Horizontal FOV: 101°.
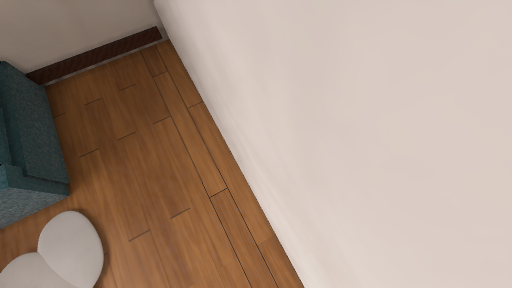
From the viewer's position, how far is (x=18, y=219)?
128.2cm

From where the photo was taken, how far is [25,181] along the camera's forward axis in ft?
3.626

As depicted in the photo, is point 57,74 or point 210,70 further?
point 57,74

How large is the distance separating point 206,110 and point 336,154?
1474 mm

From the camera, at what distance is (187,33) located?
681 mm

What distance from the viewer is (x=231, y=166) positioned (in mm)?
1431

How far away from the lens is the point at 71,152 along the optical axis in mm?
1446

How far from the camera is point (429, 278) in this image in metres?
0.152

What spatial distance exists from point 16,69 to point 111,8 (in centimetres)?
75.2

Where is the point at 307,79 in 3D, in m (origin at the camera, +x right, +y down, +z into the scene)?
(0.042, -0.053, 0.175)

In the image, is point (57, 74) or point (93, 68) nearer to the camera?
point (57, 74)

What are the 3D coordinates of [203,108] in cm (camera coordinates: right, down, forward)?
(-38.8, -26.2, 157.9)

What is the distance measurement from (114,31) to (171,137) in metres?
0.875

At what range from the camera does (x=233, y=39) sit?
0.297 meters

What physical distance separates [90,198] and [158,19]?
1350 mm

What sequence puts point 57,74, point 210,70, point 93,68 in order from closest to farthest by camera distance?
1. point 210,70
2. point 57,74
3. point 93,68

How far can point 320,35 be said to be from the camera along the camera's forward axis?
0.137m

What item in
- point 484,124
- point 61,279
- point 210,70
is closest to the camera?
point 484,124

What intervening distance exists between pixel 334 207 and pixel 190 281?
4.147 ft

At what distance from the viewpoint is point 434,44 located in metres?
0.082

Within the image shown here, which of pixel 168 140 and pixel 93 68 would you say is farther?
pixel 93 68

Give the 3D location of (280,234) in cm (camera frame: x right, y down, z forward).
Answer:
(11.7, 43.2, 102.1)

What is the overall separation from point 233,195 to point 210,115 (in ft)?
1.972
